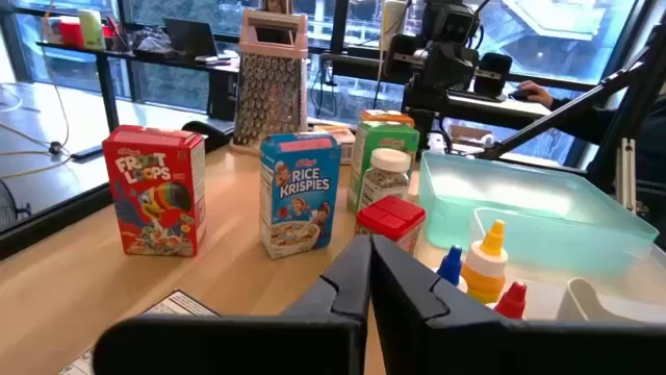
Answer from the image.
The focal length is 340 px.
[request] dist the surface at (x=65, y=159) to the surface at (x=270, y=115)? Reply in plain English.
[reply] 2.63 m or so.
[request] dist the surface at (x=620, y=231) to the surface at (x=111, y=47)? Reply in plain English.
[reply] 2.74 m or so.
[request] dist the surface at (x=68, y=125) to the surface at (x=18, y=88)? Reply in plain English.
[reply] 1.39 m or so.
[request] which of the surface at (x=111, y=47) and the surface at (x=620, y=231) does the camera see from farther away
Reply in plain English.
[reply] The surface at (x=111, y=47), it's more distant.
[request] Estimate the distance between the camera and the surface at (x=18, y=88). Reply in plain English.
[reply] 3.69 m.
